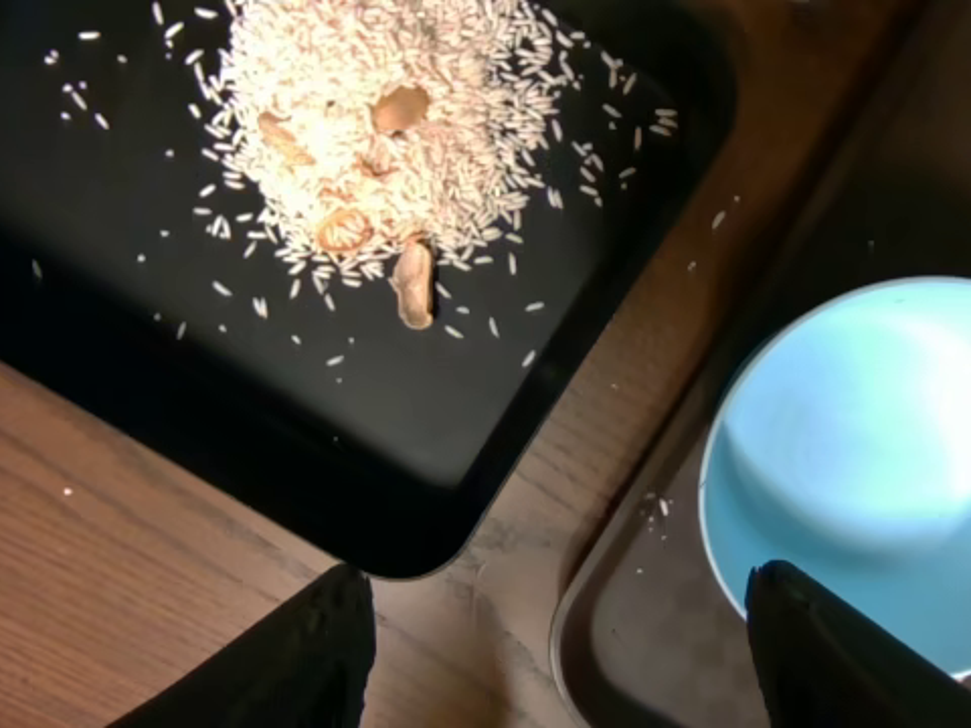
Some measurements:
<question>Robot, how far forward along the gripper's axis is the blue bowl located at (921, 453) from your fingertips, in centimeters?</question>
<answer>11.9 centimetres.</answer>
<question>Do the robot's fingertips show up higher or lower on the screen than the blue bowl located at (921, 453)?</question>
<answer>Lower.</answer>
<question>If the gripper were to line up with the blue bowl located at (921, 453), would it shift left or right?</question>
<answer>Right.</answer>
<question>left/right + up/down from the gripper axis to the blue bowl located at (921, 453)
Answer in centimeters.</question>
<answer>12.7 centimetres right, 5.4 centimetres down.</answer>
